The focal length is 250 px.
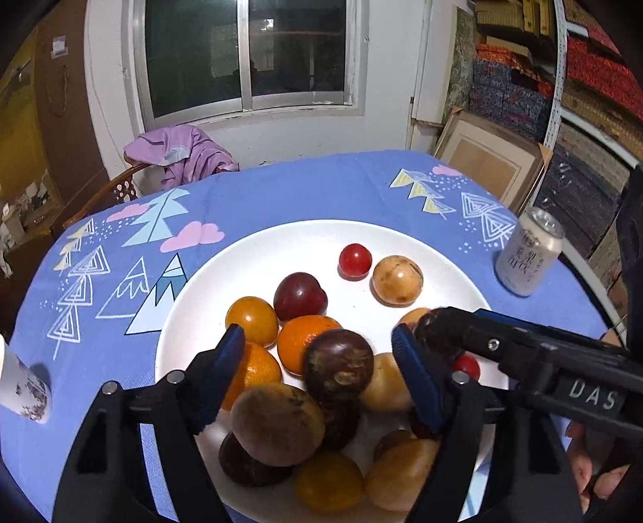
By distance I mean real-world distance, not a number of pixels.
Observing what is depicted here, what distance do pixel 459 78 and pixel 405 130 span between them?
51.5cm

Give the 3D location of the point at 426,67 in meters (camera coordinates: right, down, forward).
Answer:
(0.578, -1.043, 0.895)

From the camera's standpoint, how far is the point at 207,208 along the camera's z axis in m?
0.316

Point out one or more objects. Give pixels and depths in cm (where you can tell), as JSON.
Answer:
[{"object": "white plate", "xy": [249, 258], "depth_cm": 21.6}, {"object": "counter", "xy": [281, 189], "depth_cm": 34.8}, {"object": "dark red plum", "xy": [299, 297], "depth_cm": 16.9}, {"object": "brownish round fruit", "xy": [277, 425], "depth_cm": 8.3}, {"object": "paper cup", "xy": [22, 390]}, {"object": "tan speckled fruit", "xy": [397, 280], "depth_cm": 18.7}]

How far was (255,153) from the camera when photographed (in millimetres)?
1110

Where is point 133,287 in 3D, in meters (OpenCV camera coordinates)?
(-0.207, 0.025, 0.221)

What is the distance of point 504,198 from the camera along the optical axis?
2.725 ft

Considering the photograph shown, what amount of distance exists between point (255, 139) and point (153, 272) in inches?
40.90

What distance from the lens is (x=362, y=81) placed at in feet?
3.242

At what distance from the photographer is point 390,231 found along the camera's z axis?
0.234 meters

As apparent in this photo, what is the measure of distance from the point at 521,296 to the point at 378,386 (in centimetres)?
22.8

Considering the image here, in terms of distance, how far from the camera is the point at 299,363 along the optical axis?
134mm

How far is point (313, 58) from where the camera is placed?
0.927m

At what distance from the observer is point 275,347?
0.176 metres

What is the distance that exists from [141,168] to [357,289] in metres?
0.990

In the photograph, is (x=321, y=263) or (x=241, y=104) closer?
(x=321, y=263)

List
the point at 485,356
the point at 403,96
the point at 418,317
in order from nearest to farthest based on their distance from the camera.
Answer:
the point at 485,356
the point at 418,317
the point at 403,96

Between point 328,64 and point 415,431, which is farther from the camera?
point 328,64
